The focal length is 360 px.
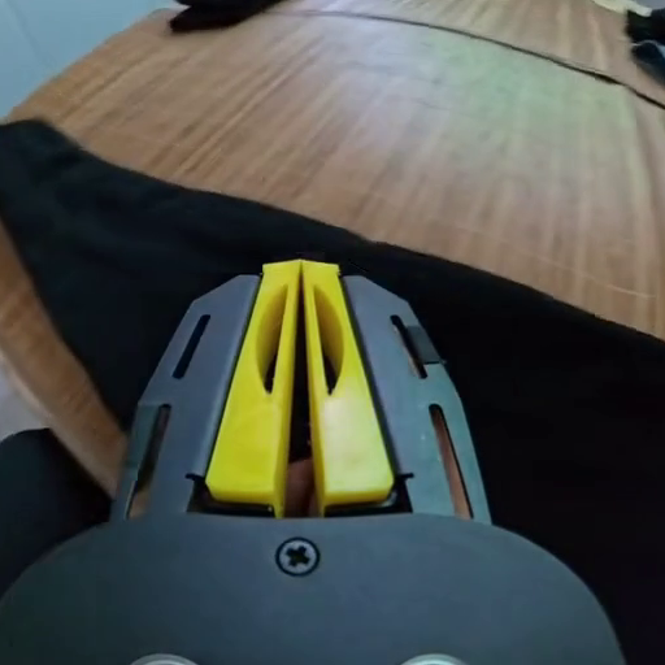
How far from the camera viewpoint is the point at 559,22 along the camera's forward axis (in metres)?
0.58

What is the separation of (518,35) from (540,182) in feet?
1.62

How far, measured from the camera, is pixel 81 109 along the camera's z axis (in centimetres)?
51.9

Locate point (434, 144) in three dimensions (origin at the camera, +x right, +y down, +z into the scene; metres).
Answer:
(0.132, -0.231, 0.402)

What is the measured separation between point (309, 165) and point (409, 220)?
142 millimetres

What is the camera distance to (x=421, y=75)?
47.3 cm

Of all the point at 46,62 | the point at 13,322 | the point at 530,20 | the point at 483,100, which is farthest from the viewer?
the point at 46,62

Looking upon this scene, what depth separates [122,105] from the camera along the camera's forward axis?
1.648 ft

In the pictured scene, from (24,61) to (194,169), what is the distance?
1254mm

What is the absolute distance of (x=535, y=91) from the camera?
1.476 feet

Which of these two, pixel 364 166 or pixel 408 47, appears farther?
pixel 408 47

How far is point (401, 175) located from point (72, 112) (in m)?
0.68

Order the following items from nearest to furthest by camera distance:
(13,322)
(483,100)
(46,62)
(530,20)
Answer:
(13,322) → (483,100) → (530,20) → (46,62)

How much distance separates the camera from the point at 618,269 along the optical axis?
1.043 ft

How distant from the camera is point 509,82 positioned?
460 mm

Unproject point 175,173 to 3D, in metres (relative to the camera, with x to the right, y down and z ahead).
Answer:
(-0.203, -0.203, 0.408)

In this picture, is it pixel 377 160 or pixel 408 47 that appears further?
pixel 408 47

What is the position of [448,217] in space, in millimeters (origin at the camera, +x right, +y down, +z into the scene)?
(124, -118, 355)

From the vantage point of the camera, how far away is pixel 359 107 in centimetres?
44.2

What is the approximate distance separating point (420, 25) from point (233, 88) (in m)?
0.43

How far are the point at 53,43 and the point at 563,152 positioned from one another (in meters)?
1.67

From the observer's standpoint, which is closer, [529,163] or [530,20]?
[529,163]

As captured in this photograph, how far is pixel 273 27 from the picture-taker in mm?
593
